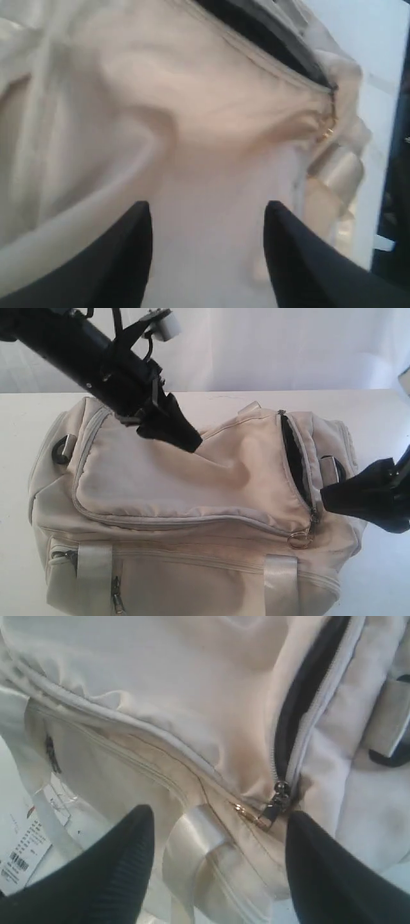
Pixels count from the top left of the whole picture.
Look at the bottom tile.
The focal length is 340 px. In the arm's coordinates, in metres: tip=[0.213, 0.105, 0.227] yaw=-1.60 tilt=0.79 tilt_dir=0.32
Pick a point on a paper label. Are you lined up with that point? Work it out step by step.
Paper label: pixel (21, 857)
Spot straight below the gripper: (293, 862)
Error right in the picture ≈ -0.317 m
Error up in the picture ≈ 0.006 m
Picture right, in the arm's axes = (cos(yaw), sin(yaw)) = (cos(-1.60), sin(-1.60)) = (-0.029, -1.000)
Picture up, in the arm's axes = (-sin(yaw), cos(yaw)) = (1.000, -0.029)
Move = error right · picture right + error up · picture up = -0.317 · (-0.029, -1.000) + 0.006 · (1.000, -0.029) = (0.015, 0.317) m
Target = tip + move = (0.213, 0.105) + (0.015, 0.317) = (0.228, 0.422) m
Distance to move = √(0.015² + 0.317²) = 0.317 m
Lined up (within 0.02 m)? 0.317 ≥ 0.02, so no
